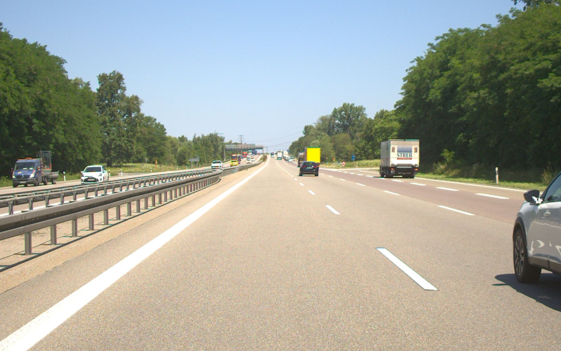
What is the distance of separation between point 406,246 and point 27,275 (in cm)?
746

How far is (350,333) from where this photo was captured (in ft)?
31.6

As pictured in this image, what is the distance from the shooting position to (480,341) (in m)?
9.26

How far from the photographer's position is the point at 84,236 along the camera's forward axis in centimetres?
2111

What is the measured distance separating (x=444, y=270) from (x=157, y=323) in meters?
6.07

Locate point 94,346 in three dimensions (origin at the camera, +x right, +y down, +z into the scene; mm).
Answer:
(-1517, 1377, 8792)

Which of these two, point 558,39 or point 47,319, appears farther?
point 558,39

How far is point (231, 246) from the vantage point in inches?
743

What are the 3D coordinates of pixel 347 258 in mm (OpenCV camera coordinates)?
(1039, 1273, 16778)

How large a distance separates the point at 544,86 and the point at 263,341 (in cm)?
7111

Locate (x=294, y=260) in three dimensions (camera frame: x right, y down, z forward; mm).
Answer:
(217, 1276, 16415)

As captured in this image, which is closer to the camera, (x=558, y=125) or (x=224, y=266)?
(x=224, y=266)

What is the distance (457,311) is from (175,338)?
3239mm

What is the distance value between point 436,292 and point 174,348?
15.4ft

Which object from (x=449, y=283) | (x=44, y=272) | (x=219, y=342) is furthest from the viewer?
(x=44, y=272)

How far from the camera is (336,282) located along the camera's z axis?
44.6 feet

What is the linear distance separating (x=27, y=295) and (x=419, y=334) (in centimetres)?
479

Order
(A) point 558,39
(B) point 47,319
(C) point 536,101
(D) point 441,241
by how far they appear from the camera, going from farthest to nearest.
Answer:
(C) point 536,101, (A) point 558,39, (D) point 441,241, (B) point 47,319

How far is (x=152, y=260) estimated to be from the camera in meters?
16.3

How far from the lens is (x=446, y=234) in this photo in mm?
22382

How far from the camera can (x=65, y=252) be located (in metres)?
17.8

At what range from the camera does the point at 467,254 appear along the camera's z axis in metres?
17.9

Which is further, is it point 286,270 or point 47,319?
point 286,270
